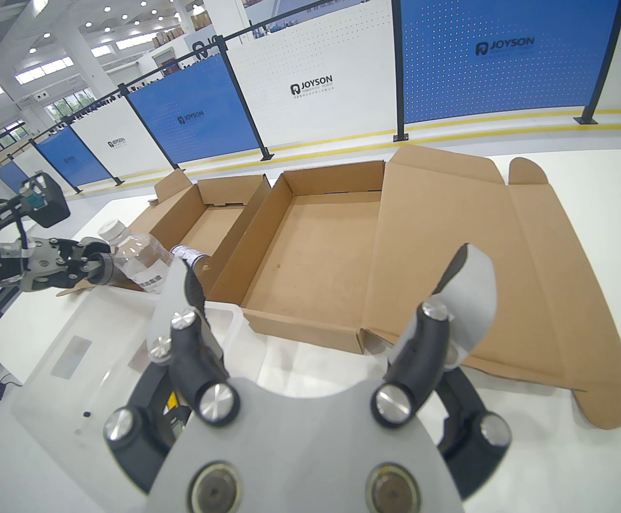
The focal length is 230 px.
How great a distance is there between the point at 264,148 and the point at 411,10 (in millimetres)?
1765

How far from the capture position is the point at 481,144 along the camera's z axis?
1749mm

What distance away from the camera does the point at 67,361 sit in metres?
0.310

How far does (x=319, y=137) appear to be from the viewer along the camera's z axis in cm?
244.7

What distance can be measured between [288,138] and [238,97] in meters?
0.629

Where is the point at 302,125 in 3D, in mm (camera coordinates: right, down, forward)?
(-74, -1259, 2380)

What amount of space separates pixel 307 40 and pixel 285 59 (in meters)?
0.240

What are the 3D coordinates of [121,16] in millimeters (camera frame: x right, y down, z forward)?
(-2931, -3571, 3164)

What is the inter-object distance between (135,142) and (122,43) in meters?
2.108

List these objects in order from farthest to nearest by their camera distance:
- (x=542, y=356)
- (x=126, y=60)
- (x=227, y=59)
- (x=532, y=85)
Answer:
(x=126, y=60)
(x=227, y=59)
(x=532, y=85)
(x=542, y=356)

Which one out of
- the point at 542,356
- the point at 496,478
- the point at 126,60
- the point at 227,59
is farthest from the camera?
the point at 126,60

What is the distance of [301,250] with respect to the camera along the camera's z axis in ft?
1.364

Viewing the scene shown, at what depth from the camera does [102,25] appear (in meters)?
3.277

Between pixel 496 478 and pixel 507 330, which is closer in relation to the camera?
pixel 496 478

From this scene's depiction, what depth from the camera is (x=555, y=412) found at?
7.60 inches

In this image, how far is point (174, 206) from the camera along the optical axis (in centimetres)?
54.1

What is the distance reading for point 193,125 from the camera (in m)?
2.685

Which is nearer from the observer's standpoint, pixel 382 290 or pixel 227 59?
pixel 382 290

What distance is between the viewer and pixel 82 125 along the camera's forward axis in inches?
120.76

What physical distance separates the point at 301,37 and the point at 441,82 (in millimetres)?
1179

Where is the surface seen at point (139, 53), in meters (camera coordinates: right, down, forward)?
(-2.789, -3.171, 3.502)

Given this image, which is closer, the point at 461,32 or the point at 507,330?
the point at 507,330

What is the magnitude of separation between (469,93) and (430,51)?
0.467 metres
